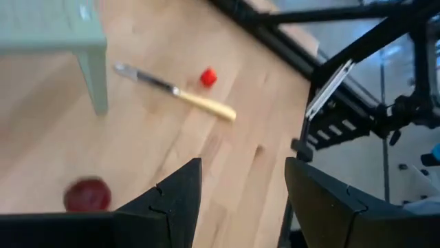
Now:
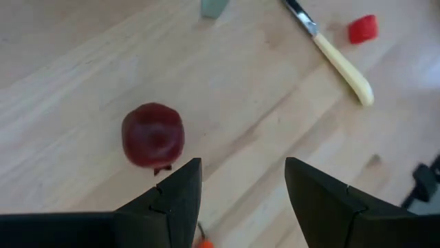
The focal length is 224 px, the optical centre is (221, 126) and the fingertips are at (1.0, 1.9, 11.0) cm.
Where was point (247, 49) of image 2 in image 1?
[136, 121]
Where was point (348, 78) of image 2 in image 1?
[214, 110]
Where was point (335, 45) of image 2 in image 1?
[197, 93]
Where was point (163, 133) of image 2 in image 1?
[94, 195]
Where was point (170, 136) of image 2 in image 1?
[98, 193]
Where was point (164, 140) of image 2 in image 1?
[96, 198]
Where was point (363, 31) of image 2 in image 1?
[207, 78]
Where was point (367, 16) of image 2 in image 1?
[208, 68]
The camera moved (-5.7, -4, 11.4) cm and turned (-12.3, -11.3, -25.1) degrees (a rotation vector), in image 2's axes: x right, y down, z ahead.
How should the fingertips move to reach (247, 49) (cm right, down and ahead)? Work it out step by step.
Same point in image 1: (136, 121)
Lens distortion: small
Corrected for the turn = (136, 121) rotated by (12.3, 11.3, 25.1) degrees = (200, 48)
Shift in x = 200 - 247 = -47 px
Pixels from centre = 200 - 221 = -21 px
Depth = (focal length * move right - pixels from centre * move ahead) / shift = (224 * (-5.7) - (-21) * 11.4) / (-47) = (-1276.8 - (-239.4)) / (-47) = -1037.4 / (-47) = 22.1 cm
Right of the camera = (x - centre x) * depth / focal length = (247 - 221) * 22.1 / 224 = 2.6 cm
Down from the camera = (y - centre y) * depth / focal length = (49 - 126) * 22.1 / 224 = -7.6 cm
From the fingertips = (right, down, depth) - fingertips = (2.6, -7.6, 22.1) - (1.0, 1.9, 11.0) = (1.6, -9.5, 11.1) cm
Between the fingers? no
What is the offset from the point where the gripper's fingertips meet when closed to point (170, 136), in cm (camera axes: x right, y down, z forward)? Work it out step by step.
Same point in image 1: (98, 193)
Lens distortion: small
Corrected for the turn = (98, 193) rotated by (12.3, 11.3, 25.1) degrees = (146, 98)
Shift in y = 98 - 136 = -38 px
Pixels from centre = 98 - 126 = -28 px
Depth = (focal length * move down - pixels from centre * move ahead) / shift = (224 * (-4) - (-28) * 11.4) / (-38) = (-896 - (-319.2)) / (-38) = -576.8 / (-38) = 15.2 cm
Right of the camera = (x - centre x) * depth / focal length = (170 - 221) * 15.2 / 224 = -3.5 cm
Down from the camera = (y - centre y) * depth / focal length = (136 - 126) * 15.2 / 224 = 0.7 cm
From the fingertips = (right, down, depth) - fingertips = (-3.5, 0.7, 15.2) - (1.0, 1.9, 11.0) = (-4.5, -1.2, 4.2) cm
Between the fingers? no
